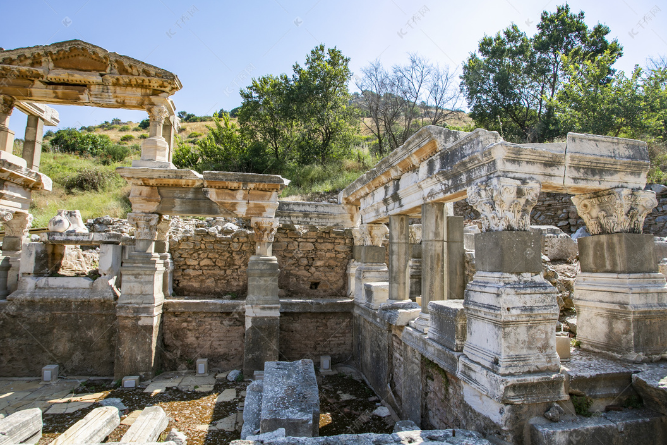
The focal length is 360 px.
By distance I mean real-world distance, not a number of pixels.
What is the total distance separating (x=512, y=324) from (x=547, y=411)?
83 centimetres

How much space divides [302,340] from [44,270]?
5417 millimetres

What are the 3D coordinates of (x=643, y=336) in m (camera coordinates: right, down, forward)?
(3.31, 1.22, 3.88)

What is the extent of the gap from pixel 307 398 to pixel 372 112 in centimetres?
1832

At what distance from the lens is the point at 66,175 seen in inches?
646

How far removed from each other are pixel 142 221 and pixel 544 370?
668 cm

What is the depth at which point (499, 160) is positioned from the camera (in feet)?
10.9

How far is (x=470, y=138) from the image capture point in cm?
375

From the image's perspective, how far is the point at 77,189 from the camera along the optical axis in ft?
52.0

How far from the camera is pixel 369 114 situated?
854 inches

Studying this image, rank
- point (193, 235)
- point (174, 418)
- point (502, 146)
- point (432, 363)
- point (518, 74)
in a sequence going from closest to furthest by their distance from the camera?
point (502, 146) → point (432, 363) → point (174, 418) → point (193, 235) → point (518, 74)

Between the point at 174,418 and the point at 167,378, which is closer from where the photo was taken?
the point at 174,418

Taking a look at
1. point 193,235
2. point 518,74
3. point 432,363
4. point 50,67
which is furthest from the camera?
point 518,74

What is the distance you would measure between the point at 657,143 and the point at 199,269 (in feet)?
54.1

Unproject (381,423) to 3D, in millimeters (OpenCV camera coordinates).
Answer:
(661, 2800, 5035)

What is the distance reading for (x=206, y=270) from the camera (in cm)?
872

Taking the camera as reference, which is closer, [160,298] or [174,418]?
[174,418]

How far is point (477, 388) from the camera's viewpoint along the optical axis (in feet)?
10.7

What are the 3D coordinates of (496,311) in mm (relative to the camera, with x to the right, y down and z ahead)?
(1418, 770, 3137)

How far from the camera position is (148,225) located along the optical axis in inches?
269

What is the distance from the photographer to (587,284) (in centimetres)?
434

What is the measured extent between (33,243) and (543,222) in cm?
1458
